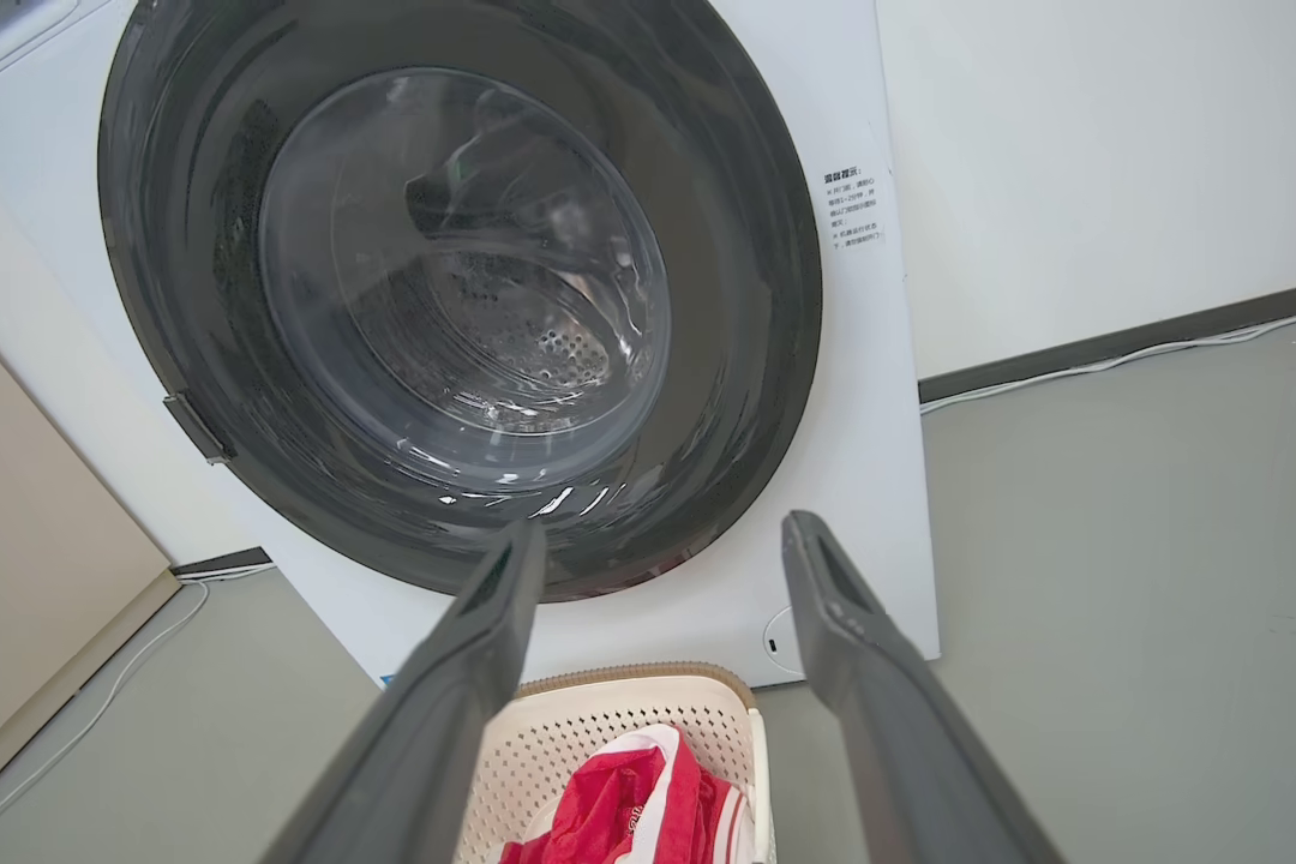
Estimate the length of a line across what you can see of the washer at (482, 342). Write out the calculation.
True size ≈ 57.8 cm
Edges: (108, 342), (910, 342)
Size in pixels = 910 - 108 = 802 px
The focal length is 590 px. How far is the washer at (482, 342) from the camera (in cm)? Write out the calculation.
Distance from the camera = focal length * true size / size in pixels = 590 * 57.8 / 802 = 42.5 cm
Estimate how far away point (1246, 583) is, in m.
0.57
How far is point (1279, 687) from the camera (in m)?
0.48
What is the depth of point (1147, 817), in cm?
43.6
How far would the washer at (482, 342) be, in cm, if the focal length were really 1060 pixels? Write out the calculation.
Distance from the camera = focal length * true size / size in pixels = 1060 * 57.8 / 802 = 76.4 cm
